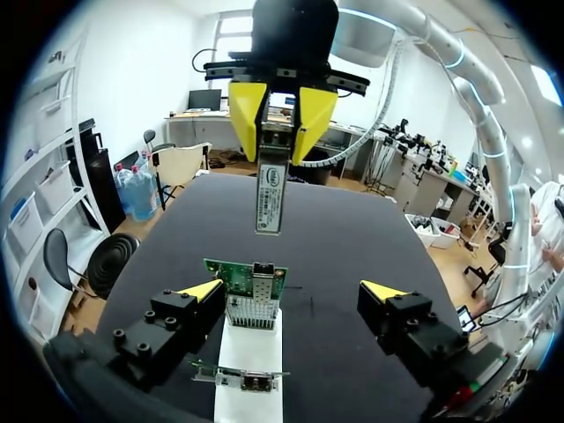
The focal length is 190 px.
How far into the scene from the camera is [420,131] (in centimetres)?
223.1

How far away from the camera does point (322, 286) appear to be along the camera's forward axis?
297 mm

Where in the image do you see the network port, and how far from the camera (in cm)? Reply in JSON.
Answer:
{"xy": [263, 282], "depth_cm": 13.6}

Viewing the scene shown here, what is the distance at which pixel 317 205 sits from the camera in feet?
1.63

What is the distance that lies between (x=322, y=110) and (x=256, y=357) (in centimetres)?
26.5

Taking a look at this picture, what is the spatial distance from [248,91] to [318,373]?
1.006ft

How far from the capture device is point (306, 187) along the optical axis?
57.2cm

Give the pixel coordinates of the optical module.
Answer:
(270,189)

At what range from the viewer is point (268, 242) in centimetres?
36.4

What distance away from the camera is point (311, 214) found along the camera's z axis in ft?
1.51

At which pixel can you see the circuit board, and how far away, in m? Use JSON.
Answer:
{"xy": [248, 276], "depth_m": 0.142}

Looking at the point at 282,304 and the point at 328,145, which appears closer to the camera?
the point at 282,304

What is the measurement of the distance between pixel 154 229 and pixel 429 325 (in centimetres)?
45.4

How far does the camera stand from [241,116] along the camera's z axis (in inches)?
3.79

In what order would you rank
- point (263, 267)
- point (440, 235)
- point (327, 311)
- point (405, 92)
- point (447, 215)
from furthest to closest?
point (405, 92) > point (447, 215) > point (440, 235) > point (327, 311) > point (263, 267)

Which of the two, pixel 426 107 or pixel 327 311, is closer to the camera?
pixel 327 311

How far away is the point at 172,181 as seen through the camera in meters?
1.17

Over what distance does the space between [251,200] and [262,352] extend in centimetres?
36.0

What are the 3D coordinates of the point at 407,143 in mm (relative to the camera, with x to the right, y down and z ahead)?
(1271, -787, 1616)

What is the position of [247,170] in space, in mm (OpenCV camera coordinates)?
(-614, -636, 2518)
